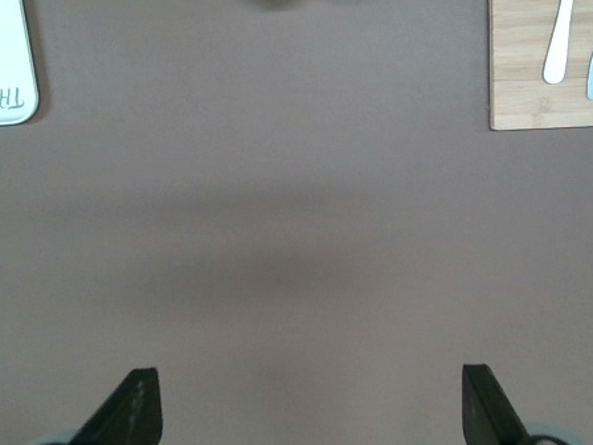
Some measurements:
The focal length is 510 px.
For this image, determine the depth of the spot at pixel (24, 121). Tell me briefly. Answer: About 633 millimetres from the camera.
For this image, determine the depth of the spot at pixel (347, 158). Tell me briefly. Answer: About 595 millimetres from the camera.
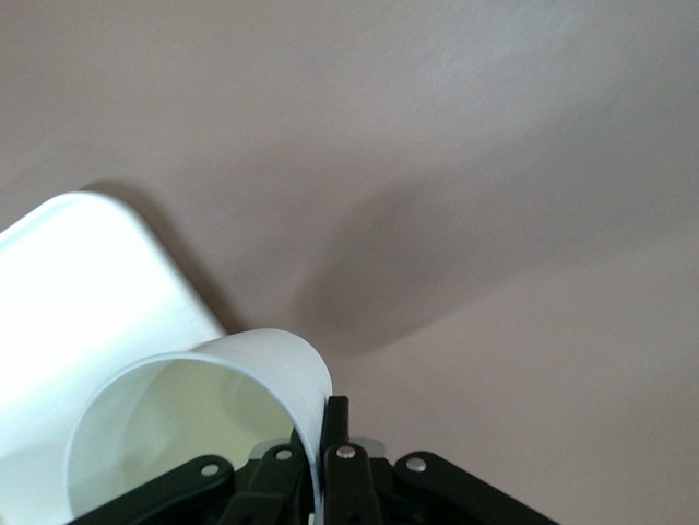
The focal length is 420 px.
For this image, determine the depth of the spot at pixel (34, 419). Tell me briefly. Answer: About 264 millimetres from the camera.
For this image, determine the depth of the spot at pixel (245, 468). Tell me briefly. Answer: About 118 millimetres from the camera.
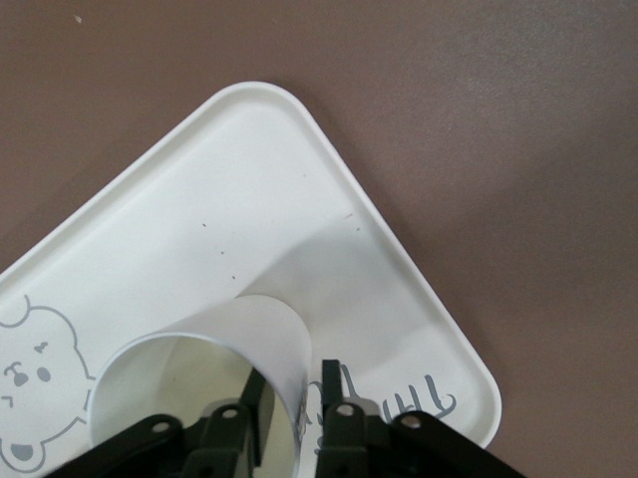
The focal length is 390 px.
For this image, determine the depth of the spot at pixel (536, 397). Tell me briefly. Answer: About 197 millimetres from the camera.
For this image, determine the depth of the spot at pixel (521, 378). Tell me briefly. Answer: About 197 millimetres from the camera.
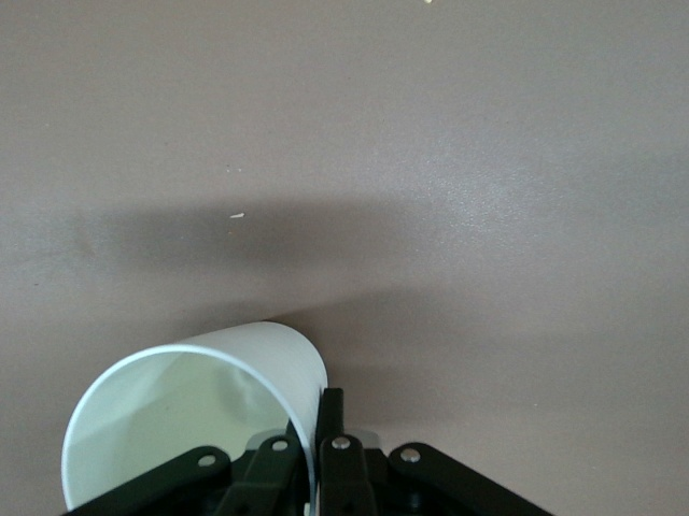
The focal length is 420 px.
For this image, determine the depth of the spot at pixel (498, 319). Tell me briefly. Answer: About 188 millimetres from the camera.
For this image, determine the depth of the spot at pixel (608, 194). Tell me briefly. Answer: About 182 millimetres from the camera.
